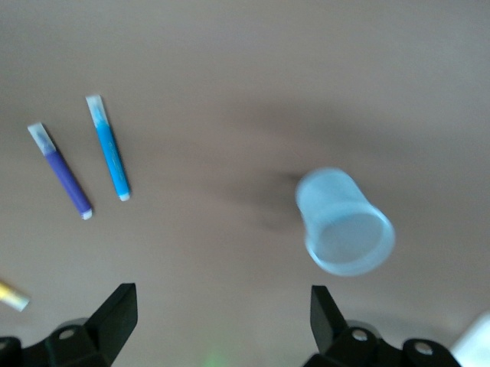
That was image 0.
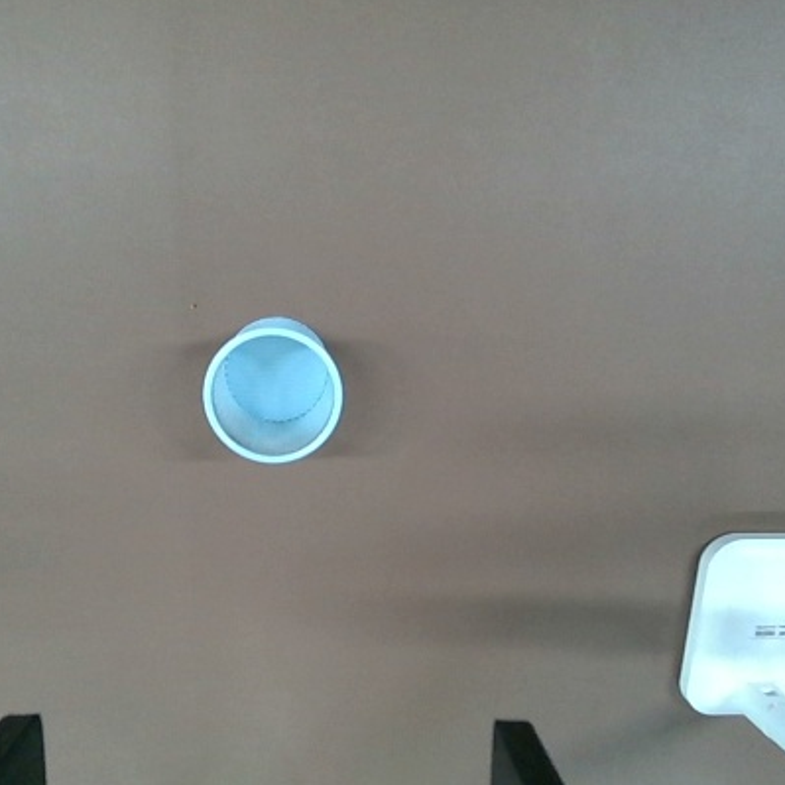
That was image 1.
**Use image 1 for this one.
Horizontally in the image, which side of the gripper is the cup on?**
Left.

